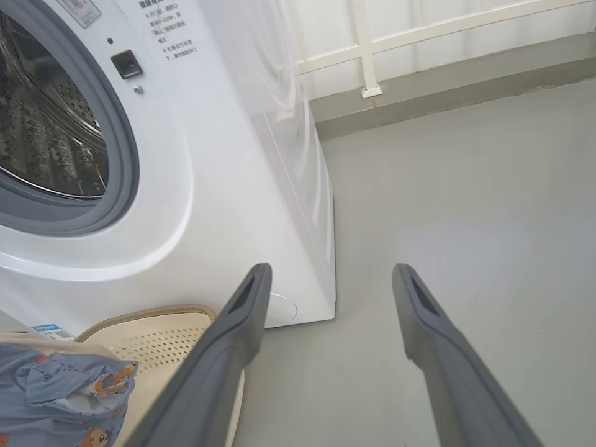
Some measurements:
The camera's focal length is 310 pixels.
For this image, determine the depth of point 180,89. 0.289 m
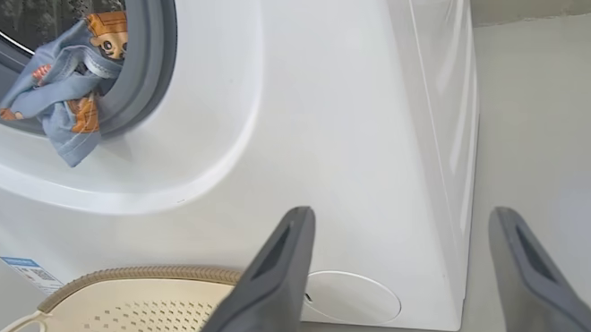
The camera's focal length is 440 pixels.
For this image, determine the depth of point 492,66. 0.808 m
